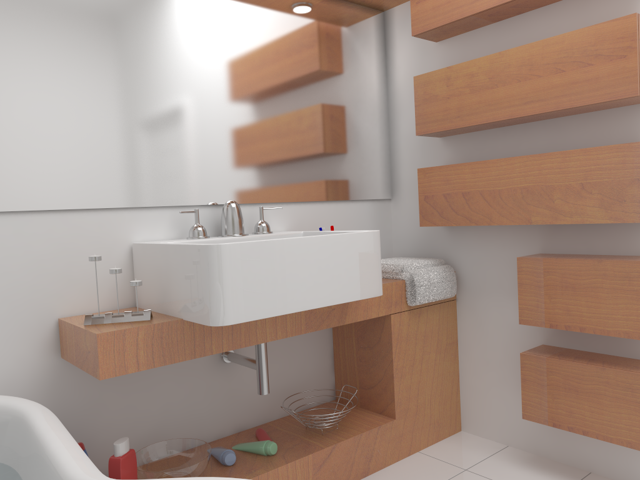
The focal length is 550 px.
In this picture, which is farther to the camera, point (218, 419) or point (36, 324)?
point (218, 419)

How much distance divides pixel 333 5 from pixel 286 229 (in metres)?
1.01

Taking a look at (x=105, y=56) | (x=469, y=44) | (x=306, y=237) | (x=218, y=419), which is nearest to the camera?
(x=306, y=237)

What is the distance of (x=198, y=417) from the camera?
6.62 feet

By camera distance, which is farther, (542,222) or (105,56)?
(542,222)

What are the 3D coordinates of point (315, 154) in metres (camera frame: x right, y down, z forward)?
(-0.02, -0.37, 2.36)

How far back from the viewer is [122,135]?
183 cm

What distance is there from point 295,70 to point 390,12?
641 millimetres

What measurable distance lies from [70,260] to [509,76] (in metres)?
1.61

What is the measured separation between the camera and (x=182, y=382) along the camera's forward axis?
77.9 inches

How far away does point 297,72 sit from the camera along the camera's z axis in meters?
2.29

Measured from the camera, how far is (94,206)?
177cm

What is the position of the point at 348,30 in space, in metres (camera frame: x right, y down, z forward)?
(0.13, -0.94, 2.48)

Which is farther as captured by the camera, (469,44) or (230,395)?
(469,44)

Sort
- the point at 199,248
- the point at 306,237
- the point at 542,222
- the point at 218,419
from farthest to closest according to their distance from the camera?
the point at 218,419 → the point at 542,222 → the point at 306,237 → the point at 199,248

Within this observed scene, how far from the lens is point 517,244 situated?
218 cm

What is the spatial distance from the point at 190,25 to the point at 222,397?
1.37 m

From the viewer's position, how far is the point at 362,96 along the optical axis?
8.32ft

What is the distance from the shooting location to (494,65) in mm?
2019

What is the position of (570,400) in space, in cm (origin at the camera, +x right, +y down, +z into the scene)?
(85, 55, 189)

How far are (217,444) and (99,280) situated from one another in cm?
74

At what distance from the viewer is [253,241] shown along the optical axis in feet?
4.98

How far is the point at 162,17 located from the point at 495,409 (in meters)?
1.99
